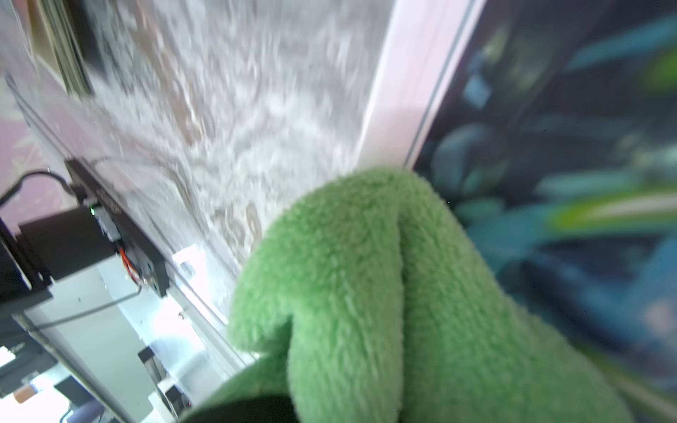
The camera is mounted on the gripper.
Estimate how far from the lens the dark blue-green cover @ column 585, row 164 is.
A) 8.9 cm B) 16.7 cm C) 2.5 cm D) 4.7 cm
D

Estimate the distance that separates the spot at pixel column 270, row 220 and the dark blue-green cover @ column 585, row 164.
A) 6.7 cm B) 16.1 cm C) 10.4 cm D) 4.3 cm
C

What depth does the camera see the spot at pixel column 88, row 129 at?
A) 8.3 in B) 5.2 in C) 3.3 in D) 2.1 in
A

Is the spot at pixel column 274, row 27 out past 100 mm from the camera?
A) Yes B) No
B

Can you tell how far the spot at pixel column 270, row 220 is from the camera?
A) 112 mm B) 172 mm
A

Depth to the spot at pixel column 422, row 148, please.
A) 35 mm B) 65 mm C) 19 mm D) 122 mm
B

